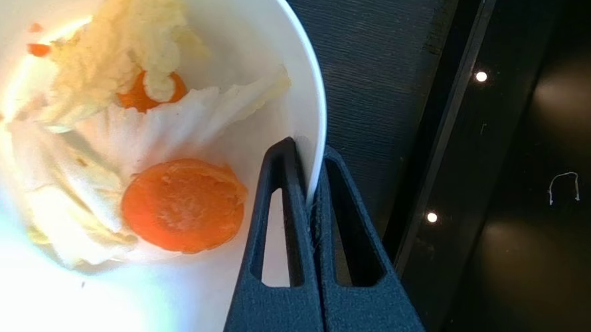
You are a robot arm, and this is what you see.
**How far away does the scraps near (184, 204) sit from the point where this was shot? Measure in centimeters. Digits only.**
14.7

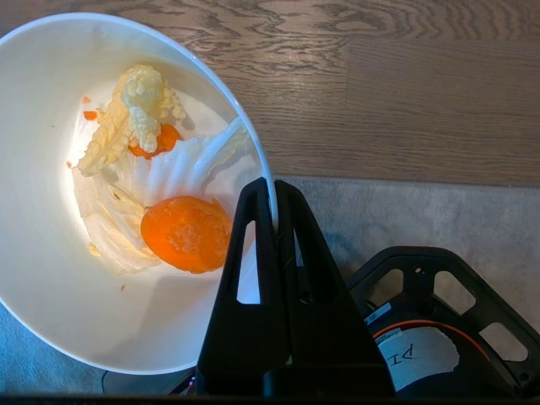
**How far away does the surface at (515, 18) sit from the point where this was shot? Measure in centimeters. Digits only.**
68.0

